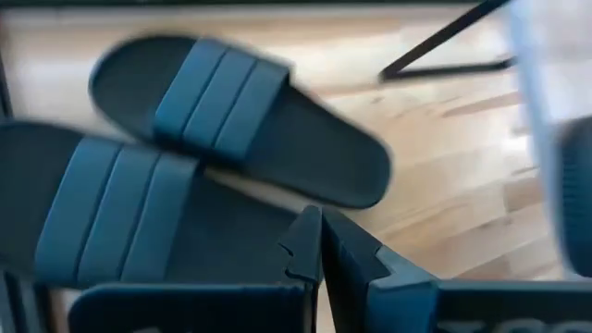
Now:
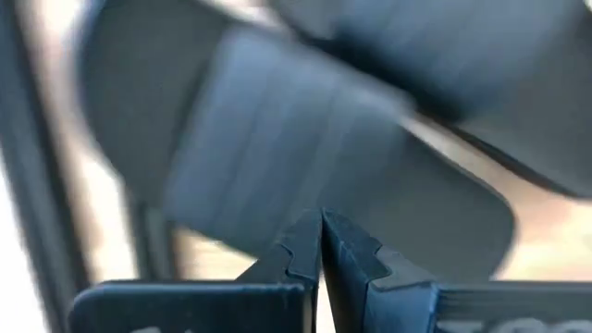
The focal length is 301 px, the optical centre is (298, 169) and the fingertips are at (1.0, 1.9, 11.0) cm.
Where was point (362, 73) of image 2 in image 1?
[174, 153]
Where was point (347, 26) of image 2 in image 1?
[159, 128]
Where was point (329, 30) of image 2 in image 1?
[151, 131]
